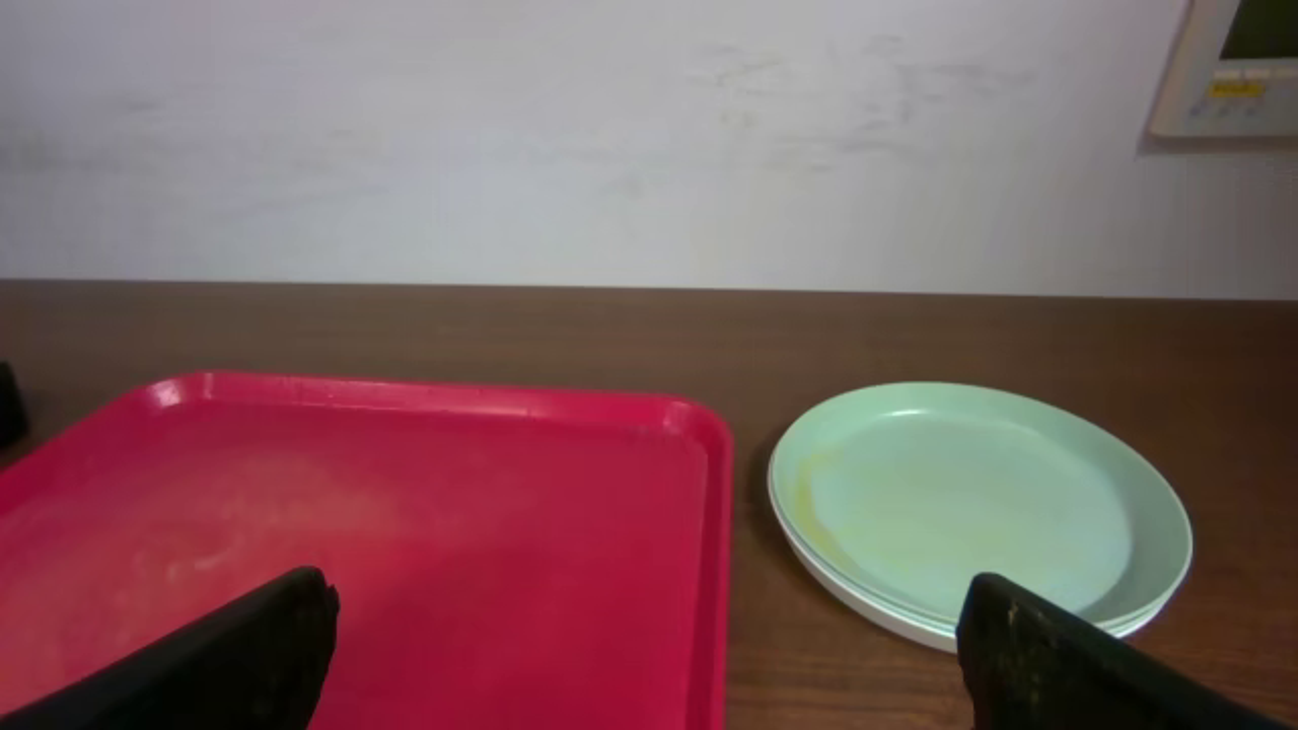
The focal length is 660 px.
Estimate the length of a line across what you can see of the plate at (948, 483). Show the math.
True size: about 18.7 cm
Edge pixels: (775, 508), (1183, 508)
Size in the image = 1183 - 775 = 408 px
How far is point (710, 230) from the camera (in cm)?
59.7
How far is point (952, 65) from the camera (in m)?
0.516
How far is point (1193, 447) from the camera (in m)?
0.399
